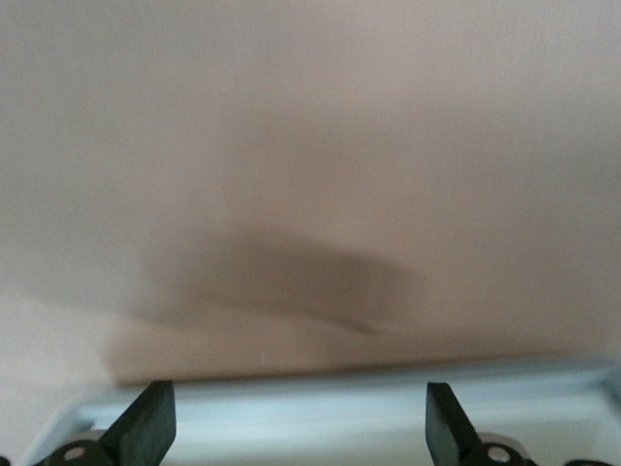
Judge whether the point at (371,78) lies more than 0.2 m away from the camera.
no
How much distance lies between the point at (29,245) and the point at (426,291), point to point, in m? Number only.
0.179
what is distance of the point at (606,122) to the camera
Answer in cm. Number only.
14.6
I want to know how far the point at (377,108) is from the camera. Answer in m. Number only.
0.152
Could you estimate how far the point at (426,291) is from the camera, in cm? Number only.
18.6
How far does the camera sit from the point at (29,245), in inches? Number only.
7.7
